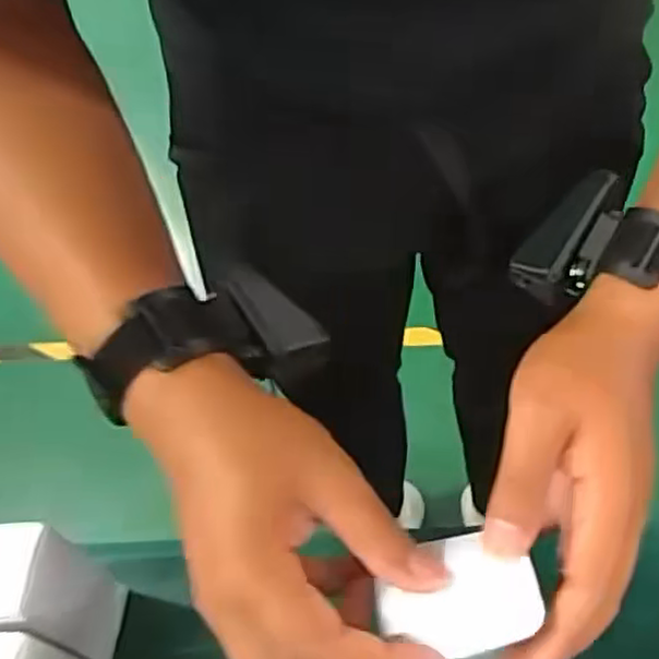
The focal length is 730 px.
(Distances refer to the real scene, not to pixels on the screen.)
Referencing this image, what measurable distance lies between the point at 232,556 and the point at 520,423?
0.125 meters

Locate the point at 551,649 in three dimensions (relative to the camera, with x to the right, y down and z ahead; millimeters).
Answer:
(84, 122, 261)

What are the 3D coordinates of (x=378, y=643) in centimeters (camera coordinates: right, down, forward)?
(1.9, 11.6, 26.4)

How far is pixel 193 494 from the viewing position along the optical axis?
0.947 feet

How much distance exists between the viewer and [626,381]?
0.293m

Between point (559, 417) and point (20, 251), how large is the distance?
249mm

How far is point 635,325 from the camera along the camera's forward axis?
0.304 meters

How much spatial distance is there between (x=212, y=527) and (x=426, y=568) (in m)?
0.083

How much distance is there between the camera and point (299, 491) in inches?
11.59

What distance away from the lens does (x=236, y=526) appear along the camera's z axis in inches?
10.89

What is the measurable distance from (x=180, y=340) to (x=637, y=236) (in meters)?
0.206

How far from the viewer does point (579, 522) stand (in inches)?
10.90

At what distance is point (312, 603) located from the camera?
263 millimetres

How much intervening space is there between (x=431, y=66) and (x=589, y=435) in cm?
24.6

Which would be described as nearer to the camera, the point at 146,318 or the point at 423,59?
the point at 146,318

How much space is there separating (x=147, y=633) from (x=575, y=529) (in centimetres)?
24.5

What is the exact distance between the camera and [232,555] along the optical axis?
0.269 meters

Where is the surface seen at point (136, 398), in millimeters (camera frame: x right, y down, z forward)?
(-78, 30, 324)

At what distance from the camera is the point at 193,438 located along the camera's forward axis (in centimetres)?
30.1
